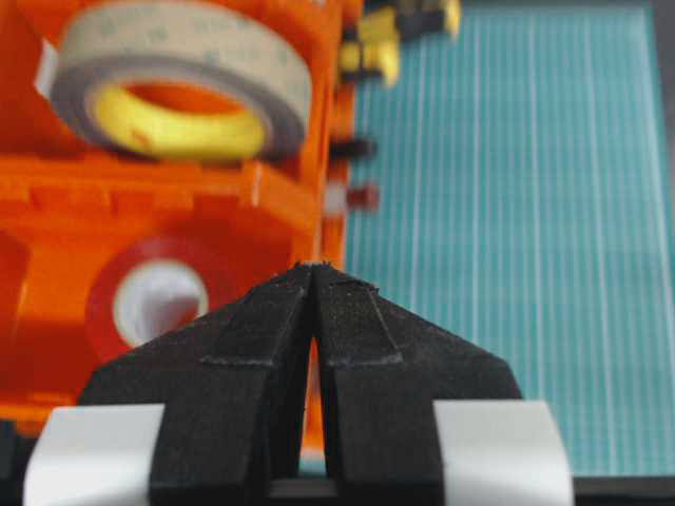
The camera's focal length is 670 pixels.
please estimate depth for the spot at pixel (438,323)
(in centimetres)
About 54.7 cm from the camera.
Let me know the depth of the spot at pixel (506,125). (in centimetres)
60.6 cm.
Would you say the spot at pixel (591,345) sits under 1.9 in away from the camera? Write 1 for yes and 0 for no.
0
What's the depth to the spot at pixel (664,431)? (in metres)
Around 0.088 m.
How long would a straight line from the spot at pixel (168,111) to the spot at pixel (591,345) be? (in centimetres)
It's about 28.8 cm.
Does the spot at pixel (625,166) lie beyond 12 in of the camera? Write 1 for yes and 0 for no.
1
